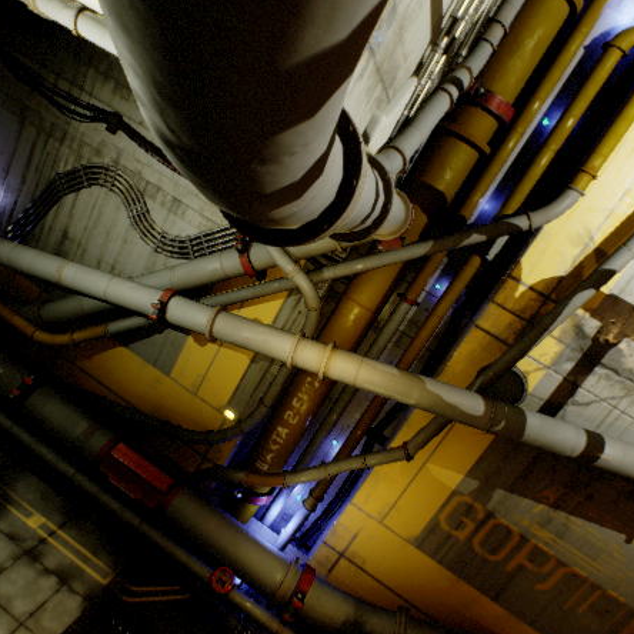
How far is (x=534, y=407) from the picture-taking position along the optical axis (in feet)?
24.8

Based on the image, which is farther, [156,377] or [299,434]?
[156,377]

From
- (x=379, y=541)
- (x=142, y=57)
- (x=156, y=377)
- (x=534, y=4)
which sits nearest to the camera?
(x=142, y=57)

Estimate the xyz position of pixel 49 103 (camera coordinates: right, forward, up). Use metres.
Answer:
(-5.24, 8.78, 4.17)

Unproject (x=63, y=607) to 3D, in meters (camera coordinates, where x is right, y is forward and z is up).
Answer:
(-3.60, 6.40, -4.12)

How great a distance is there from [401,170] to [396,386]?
11.0 ft

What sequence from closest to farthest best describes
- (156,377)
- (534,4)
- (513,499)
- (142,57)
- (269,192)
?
(142,57), (269,192), (534,4), (513,499), (156,377)

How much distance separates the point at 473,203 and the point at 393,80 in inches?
150

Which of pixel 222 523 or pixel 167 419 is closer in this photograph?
pixel 222 523

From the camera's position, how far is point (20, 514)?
23.7 ft

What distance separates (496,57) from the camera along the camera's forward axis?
664 cm

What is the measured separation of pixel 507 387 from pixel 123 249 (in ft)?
24.6

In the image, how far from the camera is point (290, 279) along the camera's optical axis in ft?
25.6

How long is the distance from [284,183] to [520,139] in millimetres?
7078

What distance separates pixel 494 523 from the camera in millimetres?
8036

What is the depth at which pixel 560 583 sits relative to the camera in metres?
7.93

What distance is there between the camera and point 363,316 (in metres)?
7.75

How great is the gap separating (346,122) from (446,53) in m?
3.64

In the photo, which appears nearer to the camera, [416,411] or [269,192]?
[269,192]

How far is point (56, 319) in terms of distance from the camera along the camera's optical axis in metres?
8.73

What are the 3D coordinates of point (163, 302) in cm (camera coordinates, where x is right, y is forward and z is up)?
(-254, 747, 25)

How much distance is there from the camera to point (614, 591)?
774 cm

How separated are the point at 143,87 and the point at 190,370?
859 centimetres
